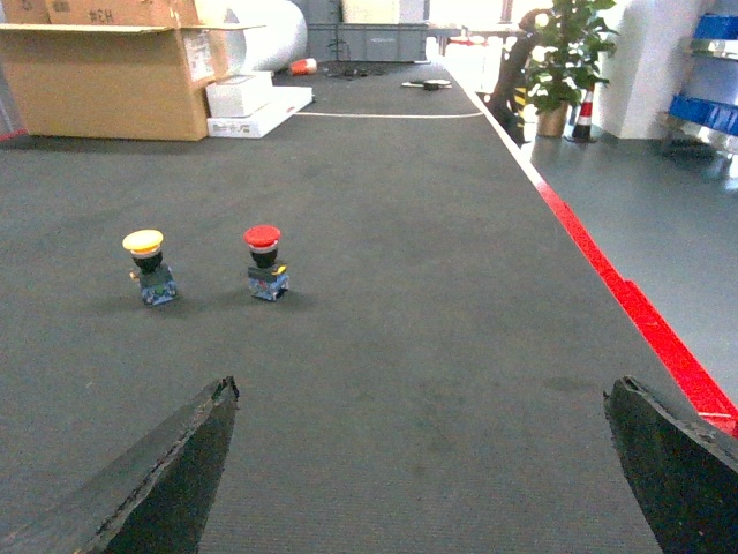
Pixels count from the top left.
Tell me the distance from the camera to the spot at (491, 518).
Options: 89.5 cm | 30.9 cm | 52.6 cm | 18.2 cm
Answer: 30.9 cm
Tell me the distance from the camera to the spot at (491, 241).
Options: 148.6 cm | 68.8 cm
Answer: 68.8 cm
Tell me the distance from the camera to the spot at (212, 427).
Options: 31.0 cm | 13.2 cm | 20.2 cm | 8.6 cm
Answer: 8.6 cm
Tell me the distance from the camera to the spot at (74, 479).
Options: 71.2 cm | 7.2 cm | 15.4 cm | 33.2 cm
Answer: 33.2 cm
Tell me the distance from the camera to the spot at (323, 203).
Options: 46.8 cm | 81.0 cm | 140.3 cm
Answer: 81.0 cm
